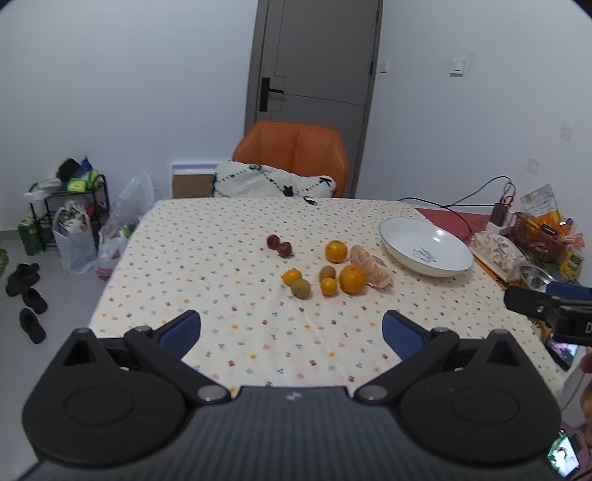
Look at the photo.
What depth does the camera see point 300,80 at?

1.634 meters

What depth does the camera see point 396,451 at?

0.039 meters

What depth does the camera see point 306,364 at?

0.289 meters

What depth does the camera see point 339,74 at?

1.658 meters

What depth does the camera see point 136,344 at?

0.078 meters

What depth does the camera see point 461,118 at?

1.037 meters

